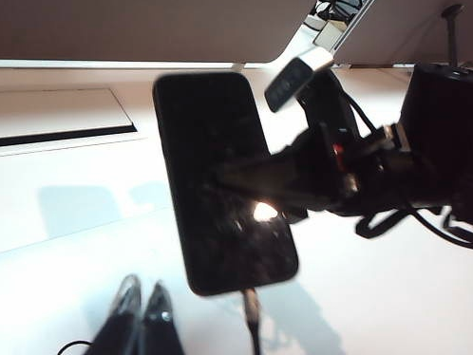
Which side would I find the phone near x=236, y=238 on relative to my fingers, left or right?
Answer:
Right!
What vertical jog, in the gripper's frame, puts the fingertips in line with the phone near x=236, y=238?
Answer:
Move 5.0 inches down.
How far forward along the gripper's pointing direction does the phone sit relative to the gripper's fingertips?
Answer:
Still 6.1 inches.
